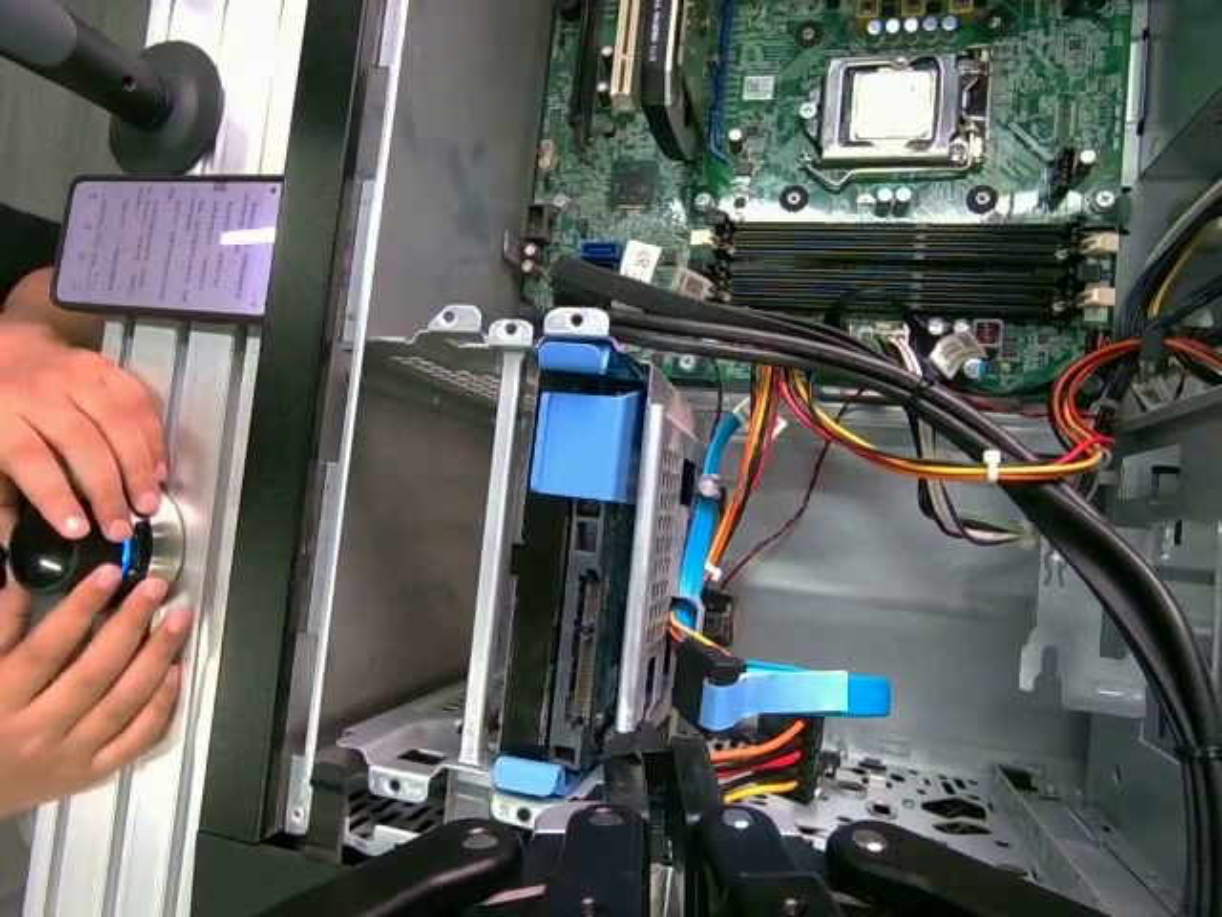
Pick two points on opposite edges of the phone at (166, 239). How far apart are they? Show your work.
Real size ≈ 7.9 cm
Edge pixels: (162, 315), (170, 178)
Apparent size = √((170 − 162)² + (315 − 178)²) = 137 px
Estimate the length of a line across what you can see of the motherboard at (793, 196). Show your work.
Real size ≈ 24.5 cm
Edge pixels: (535, 196), (1123, 196)
Apparent size = 1123 − 535 = 588 px
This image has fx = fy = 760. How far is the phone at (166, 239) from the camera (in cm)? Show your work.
Distance from the camera = focal length × real size ÷ apparent size = 760 × 7.9 ÷ 137 = 43.8 cm
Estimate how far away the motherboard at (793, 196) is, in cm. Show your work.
Distance from the camera = focal length × real size ÷ apparent size = 760 × 24.5 ÷ 588 = 31.7 cm
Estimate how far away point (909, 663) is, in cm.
31.2
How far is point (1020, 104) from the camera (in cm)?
30.4
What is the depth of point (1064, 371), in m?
0.267
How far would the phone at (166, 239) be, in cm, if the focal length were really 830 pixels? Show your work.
Distance from the camera = focal length × real size ÷ apparent size = 830 × 7.9 ÷ 137 = 47.9 cm
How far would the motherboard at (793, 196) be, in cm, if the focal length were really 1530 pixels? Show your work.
Distance from the camera = focal length × real size ÷ apparent size = 1530 × 24.5 ÷ 588 = 63.8 cm
